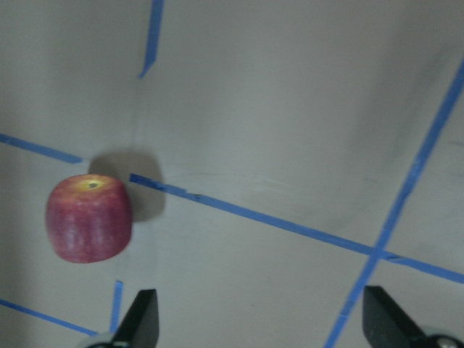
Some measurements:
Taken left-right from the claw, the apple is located 134 millimetres to the left.
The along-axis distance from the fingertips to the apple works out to 126 millimetres.
